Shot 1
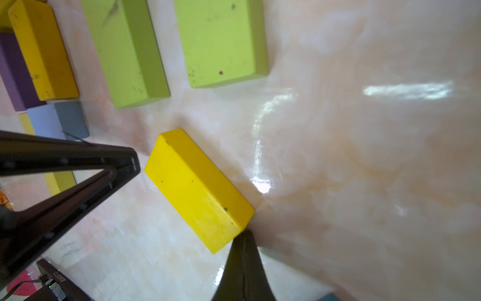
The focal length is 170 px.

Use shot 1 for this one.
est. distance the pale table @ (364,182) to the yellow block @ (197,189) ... 72 mm
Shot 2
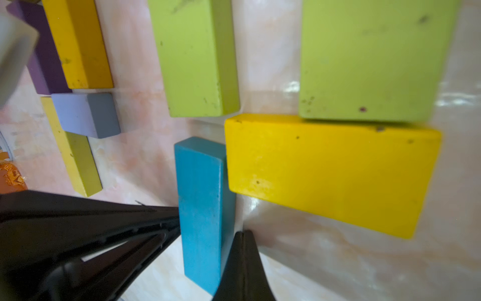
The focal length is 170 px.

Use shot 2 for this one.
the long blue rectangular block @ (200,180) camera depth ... 81 mm
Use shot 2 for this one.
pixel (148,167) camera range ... 126 mm
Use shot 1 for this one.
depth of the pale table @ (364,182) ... 66 mm
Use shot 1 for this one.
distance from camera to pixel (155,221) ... 136 mm
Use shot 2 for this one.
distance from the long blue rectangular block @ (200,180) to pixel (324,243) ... 64 mm
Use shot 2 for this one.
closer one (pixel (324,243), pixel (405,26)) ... pixel (405,26)
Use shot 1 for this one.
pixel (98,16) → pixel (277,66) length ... 93 mm
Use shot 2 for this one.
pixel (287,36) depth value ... 62 mm
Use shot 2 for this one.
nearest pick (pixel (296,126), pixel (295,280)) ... pixel (296,126)
